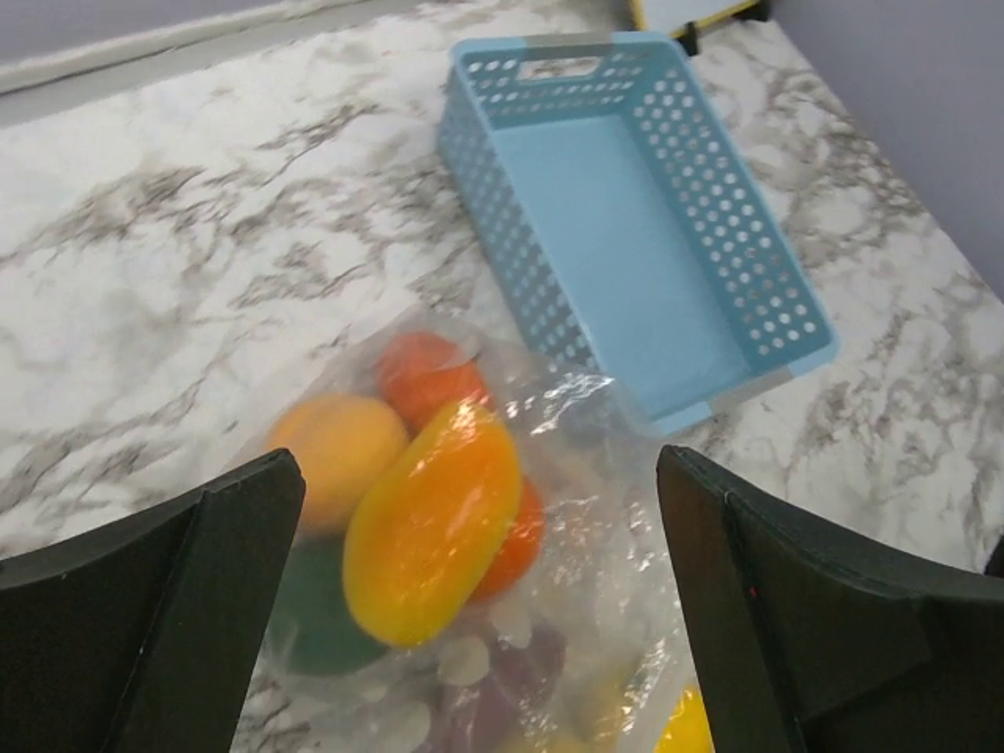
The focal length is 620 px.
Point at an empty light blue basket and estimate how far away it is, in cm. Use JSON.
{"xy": [626, 204], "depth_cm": 53.1}
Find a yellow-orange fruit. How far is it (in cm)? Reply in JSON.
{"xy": [430, 518], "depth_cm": 27.1}
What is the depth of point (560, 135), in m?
0.53
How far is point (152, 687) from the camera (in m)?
0.09
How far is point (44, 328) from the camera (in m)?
0.34
